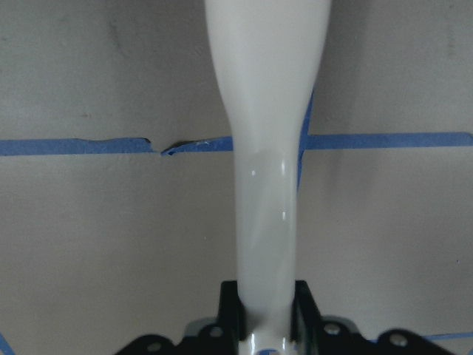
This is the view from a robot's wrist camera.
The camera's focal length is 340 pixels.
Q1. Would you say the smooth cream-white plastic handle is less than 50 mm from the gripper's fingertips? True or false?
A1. false

